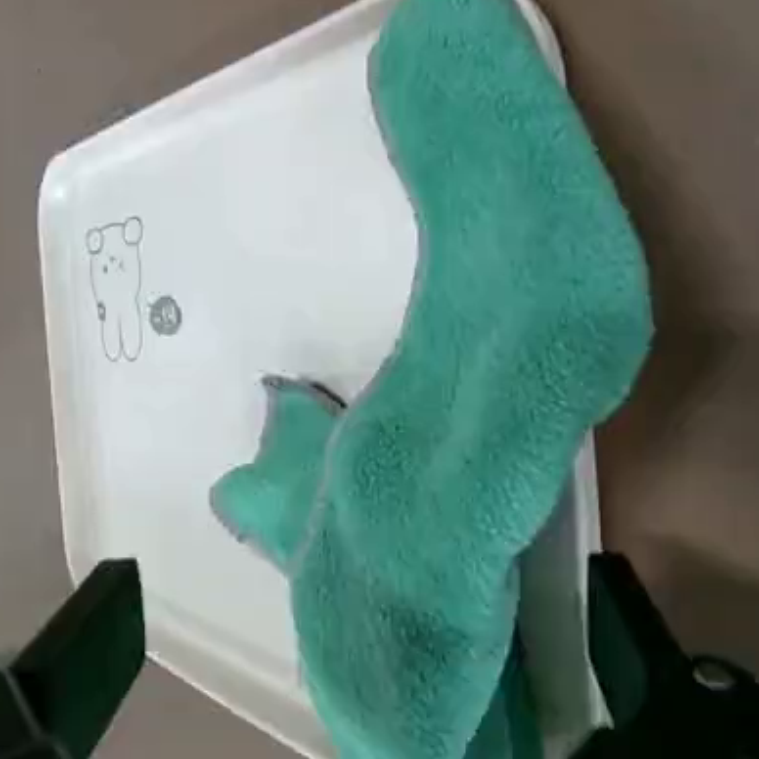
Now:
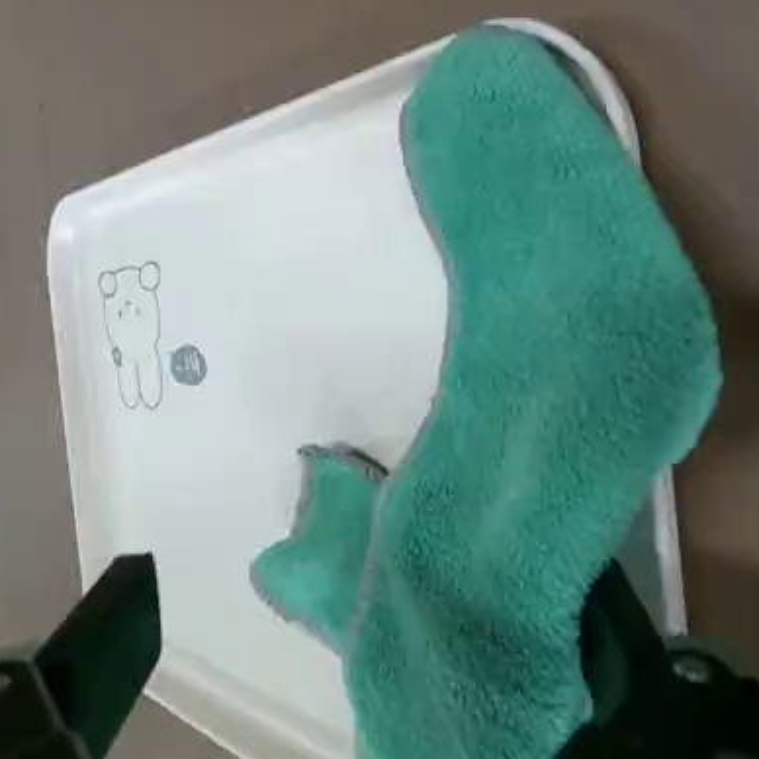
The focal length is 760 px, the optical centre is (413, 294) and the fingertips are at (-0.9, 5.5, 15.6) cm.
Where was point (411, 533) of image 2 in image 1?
[360, 465]
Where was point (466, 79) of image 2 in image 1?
[423, 24]
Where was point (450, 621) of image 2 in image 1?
[389, 548]
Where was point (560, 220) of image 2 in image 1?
[507, 168]
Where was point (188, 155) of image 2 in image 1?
[172, 107]
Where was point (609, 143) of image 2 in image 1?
[551, 91]
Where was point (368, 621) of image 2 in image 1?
[315, 546]
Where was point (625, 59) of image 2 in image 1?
[561, 3]
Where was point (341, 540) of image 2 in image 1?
[297, 468]
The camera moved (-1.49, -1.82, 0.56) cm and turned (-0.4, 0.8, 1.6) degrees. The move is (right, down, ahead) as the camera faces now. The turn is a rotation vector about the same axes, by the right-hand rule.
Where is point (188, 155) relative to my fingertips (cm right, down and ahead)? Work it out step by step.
Same point in image 1: (172, 107)
Lens distortion: small
With the camera's turn undone = (172, 107) rotated by (0.4, -0.8, -1.6) degrees = (155, 107)
Parallax in y = 107 - 155 = -48 px
Pixels from centre = 107 - 294 = -187 px
Depth = (focal length * move down - pixels from centre * move ahead) / parallax = (760 * (-1.82) - (-187) * 0.56) / (-48) = (-1383.2 - (-104.72)) / (-48) = -1278.48 / (-48) = 26.6 cm
Right of the camera = (x - centre x) * depth / focal length = (188 - 413) * 26.6 / 760 = -7.9 cm
Down from the camera = (y - centre y) * depth / focal length = (155 - 294) * 26.6 / 760 = -4.9 cm
Offset = (right, down, depth) - fingertips = (-7.9, -4.9, 26.6) - (-0.9, 5.5, 15.6) = (-7.0, -10.4, 11.0) cm
Would the fingertips close on that exact spot? no
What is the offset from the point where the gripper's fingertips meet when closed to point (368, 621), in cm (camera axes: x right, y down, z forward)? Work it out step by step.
Same point in image 1: (315, 546)
Lens distortion: small
With the camera's turn undone = (315, 546) rotated by (0.4, -0.8, -1.6) degrees = (311, 543)
Parallax in y = 543 - 621 = -78 px
Pixels from centre = 543 - 294 = 249 px
Depth = (focal length * move down - pixels from centre * move ahead) / parallax = (760 * (-1.82) - 249 * 0.56) / (-78) = (-1383.2 - 139.44) / (-78) = -1522.64 / (-78) = 19.5 cm
Right of the camera = (x - centre x) * depth / focal length = (368 - 413) * 19.5 / 760 = -1.2 cm
Down from the camera = (y - centre y) * depth / focal length = (621 - 294) * 19.5 / 760 = 8.4 cm
Offset = (right, down, depth) - fingertips = (-1.2, 8.4, 19.5) - (-0.9, 5.5, 15.6) = (-0.3, 2.9, 3.9) cm
Would the fingertips close on that exact spot? no
